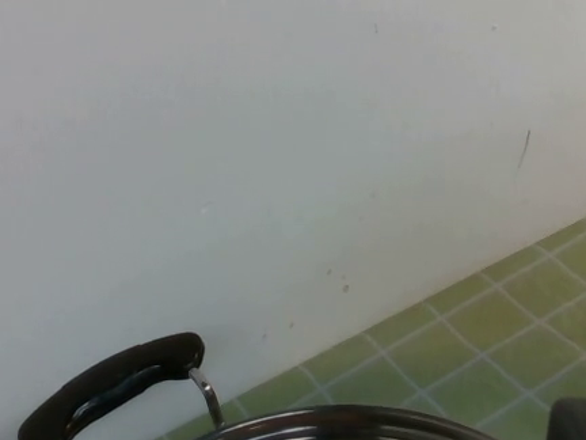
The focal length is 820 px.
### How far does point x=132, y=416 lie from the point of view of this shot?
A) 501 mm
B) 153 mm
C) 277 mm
A

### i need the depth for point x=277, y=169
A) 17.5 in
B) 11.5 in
A

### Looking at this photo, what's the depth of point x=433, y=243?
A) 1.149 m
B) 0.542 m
B

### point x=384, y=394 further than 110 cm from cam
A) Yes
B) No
B

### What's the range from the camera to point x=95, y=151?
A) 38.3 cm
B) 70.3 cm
A

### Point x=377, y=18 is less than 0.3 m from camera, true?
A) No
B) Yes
A

